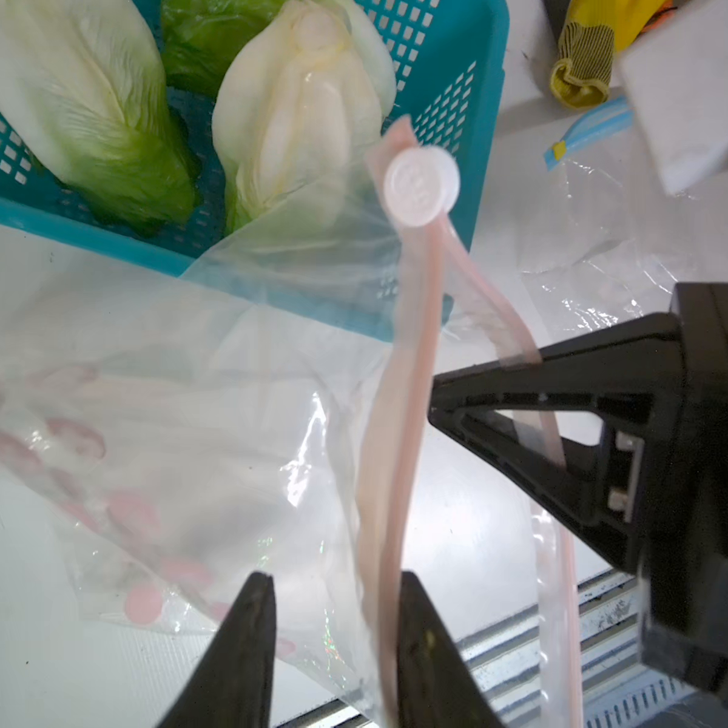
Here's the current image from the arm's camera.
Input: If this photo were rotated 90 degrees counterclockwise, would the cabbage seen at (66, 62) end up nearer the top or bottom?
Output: Bottom.
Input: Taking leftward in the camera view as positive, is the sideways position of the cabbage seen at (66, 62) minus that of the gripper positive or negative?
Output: Positive.
